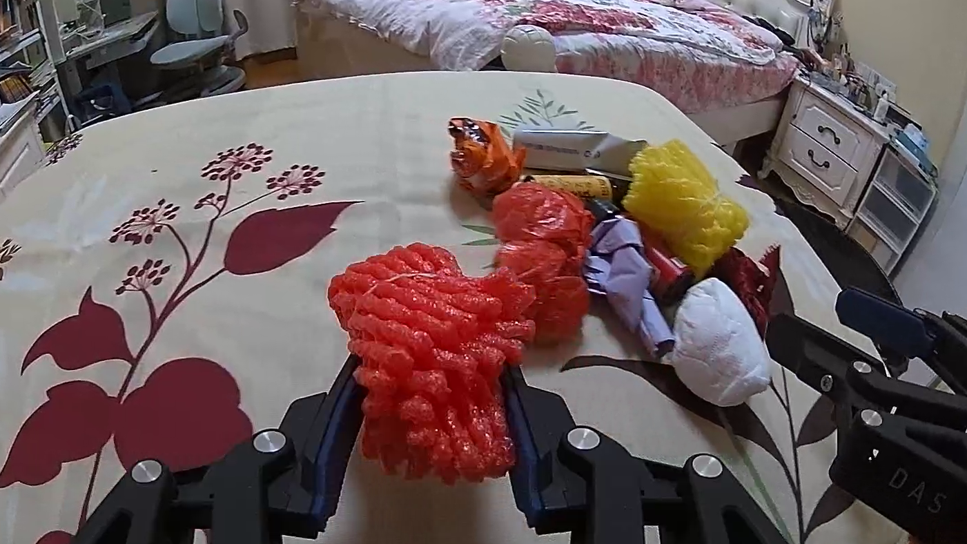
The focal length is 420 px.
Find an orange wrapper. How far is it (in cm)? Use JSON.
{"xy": [486, 166], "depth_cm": 22.9}
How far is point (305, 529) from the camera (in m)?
0.06
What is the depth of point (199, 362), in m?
0.17
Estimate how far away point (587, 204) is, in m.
0.23
